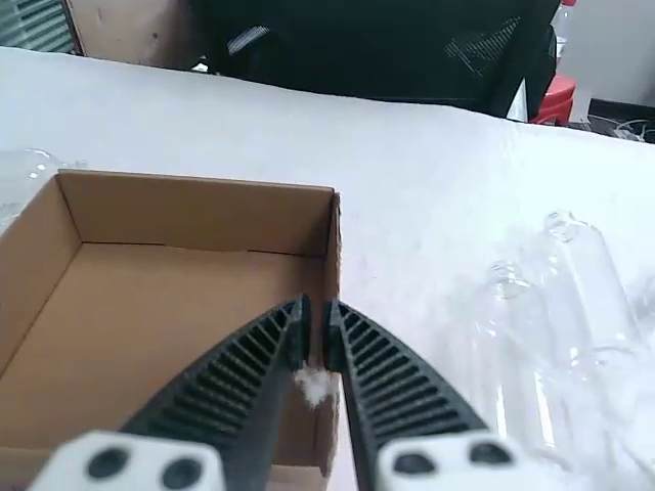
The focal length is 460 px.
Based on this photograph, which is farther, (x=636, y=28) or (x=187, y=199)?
(x=636, y=28)

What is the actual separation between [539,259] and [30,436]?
0.300 metres

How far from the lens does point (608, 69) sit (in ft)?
6.170

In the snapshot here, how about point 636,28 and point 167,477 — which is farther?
point 636,28

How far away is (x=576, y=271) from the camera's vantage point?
1.003 ft

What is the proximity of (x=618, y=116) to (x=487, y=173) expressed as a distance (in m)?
1.983

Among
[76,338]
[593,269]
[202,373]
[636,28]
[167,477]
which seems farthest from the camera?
[636,28]

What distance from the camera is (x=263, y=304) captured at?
251 mm

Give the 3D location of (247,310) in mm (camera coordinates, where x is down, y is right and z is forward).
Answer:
(35, -48, 249)

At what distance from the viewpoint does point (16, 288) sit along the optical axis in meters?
0.225

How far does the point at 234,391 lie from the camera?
9.5cm

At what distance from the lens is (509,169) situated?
39.0 cm

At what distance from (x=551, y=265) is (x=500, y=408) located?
12.0 centimetres

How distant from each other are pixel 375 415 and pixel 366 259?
208 mm

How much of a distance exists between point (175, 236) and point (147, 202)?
0.028 meters

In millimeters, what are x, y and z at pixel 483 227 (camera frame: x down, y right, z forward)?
(-13, 106, 331)

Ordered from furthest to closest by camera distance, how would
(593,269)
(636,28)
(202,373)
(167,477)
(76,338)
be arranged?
(636,28) > (593,269) > (76,338) > (202,373) > (167,477)

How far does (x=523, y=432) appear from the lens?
22.2 cm

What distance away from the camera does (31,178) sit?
0.317m

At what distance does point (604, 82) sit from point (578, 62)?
14.2 centimetres

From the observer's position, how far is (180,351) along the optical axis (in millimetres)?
232

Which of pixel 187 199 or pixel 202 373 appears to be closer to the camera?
pixel 202 373

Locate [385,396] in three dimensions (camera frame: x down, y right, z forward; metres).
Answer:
(0.031, 0.010, 0.094)
